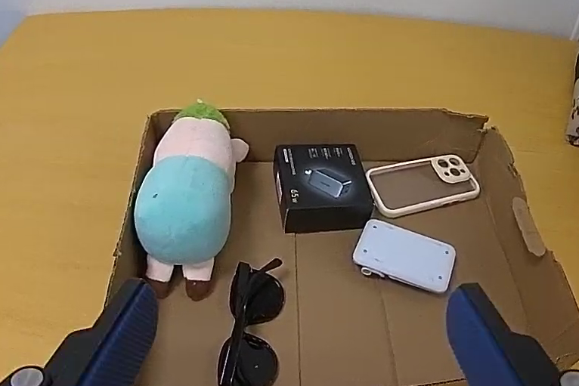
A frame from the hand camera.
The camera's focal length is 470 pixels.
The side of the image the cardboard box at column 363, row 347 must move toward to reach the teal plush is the left.
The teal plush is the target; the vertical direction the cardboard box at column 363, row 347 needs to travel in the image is up.
